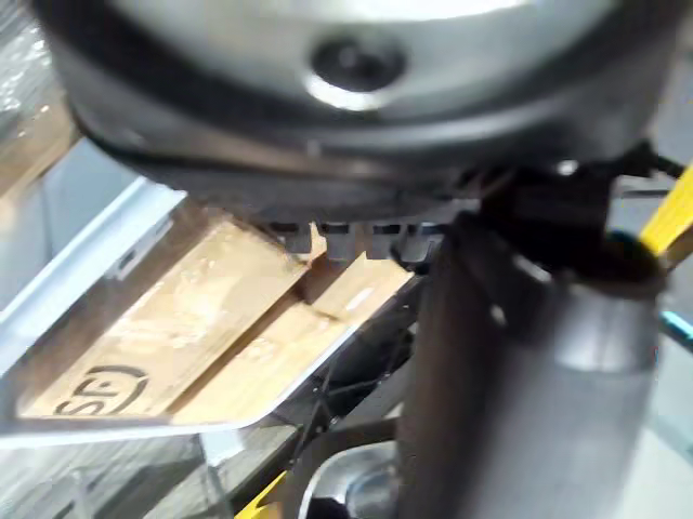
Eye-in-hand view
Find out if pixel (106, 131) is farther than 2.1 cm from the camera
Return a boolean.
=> true
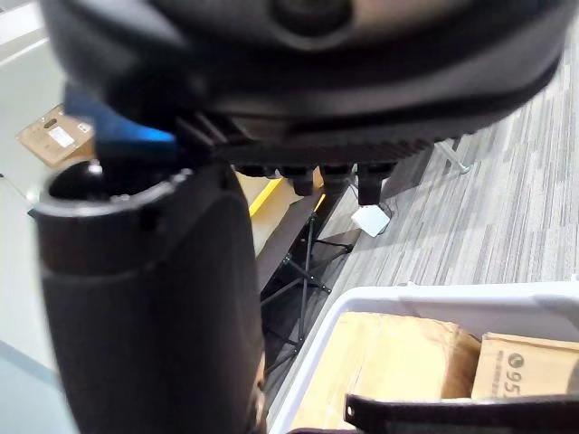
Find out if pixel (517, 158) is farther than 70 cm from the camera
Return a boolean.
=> true
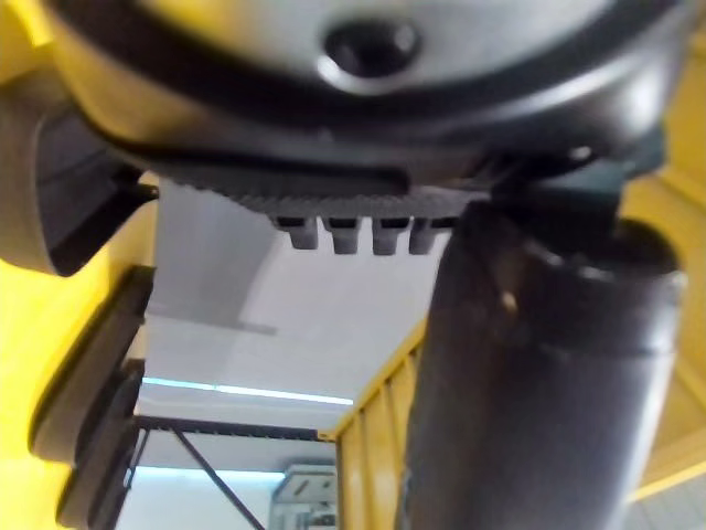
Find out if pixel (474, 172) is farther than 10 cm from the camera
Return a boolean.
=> false
